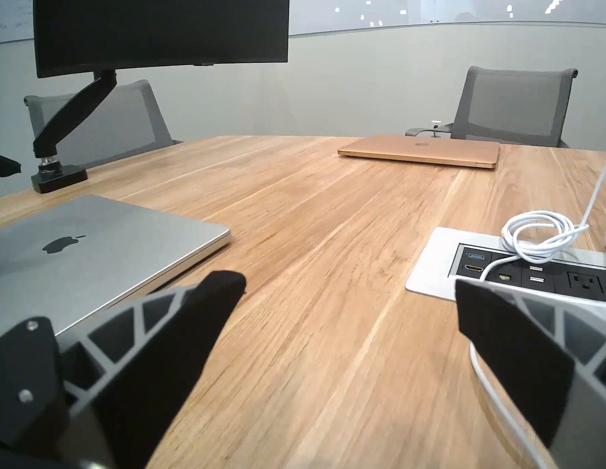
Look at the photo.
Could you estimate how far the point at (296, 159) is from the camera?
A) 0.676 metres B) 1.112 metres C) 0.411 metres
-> A) 0.676 metres
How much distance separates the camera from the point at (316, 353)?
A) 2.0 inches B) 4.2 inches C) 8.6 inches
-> C) 8.6 inches
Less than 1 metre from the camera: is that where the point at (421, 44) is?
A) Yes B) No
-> B) No
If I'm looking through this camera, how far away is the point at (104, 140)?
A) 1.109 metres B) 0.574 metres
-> A) 1.109 metres
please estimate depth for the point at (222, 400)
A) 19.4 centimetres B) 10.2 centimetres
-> A) 19.4 centimetres
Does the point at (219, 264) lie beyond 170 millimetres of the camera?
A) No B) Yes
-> B) Yes
